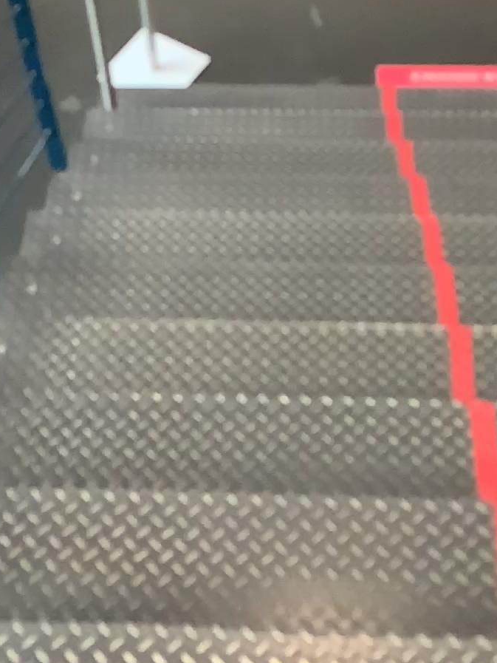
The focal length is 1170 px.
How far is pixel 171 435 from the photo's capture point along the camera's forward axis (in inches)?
92.5

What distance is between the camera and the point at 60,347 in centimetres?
268

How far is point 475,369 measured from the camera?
261 cm

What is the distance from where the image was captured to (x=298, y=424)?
7.78ft

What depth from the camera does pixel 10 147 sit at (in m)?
4.19

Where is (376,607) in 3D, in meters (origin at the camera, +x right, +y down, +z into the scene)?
(0.21, 0.45, 1.92)

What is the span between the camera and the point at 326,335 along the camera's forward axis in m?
2.67

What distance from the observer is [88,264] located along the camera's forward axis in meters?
3.07

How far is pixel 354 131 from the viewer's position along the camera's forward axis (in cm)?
399

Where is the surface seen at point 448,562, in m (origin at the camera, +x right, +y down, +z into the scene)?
(0.34, 0.39, 2.00)

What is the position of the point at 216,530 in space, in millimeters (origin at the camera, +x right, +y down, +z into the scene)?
(-58, 351, 2082)

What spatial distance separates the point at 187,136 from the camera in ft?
13.0
